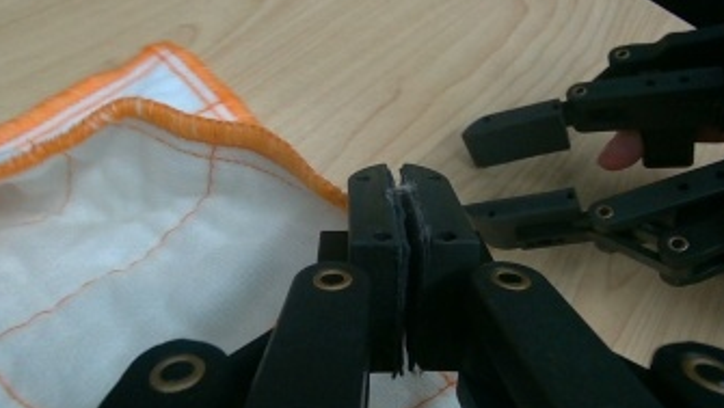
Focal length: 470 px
Which is farther from the spot the photo was taken from, the surface at (x=431, y=357) or the surface at (x=714, y=74)?
Answer:
The surface at (x=714, y=74) is farther.
Check if the surface at (x=253, y=35) is closer to camera than the surface at (x=243, y=249).
Answer:
No.
dist the surface at (x=441, y=242) to the surface at (x=253, y=35)?
Answer:
7.4 inches
Depth-wise, which is further back, the surface at (x=619, y=152) or the surface at (x=441, y=242)?
Answer:
The surface at (x=619, y=152), it's more distant.
From the camera, how far is the surface at (x=435, y=333)?
Answer:
About 3.2 inches from the camera.
